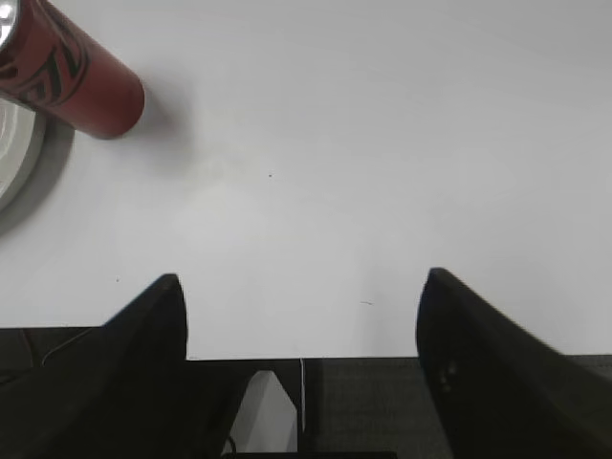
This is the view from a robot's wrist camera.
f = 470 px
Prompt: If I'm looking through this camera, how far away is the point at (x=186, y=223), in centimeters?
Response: 33.3 cm.

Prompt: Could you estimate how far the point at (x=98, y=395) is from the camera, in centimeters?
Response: 7.1 cm.

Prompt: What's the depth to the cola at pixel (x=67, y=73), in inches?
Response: 9.7 in.

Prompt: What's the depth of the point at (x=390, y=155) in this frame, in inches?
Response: 13.0 in.

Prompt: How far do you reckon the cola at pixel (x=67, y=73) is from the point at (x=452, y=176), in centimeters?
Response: 24.4 cm.

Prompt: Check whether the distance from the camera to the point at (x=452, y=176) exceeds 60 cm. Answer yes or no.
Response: No.

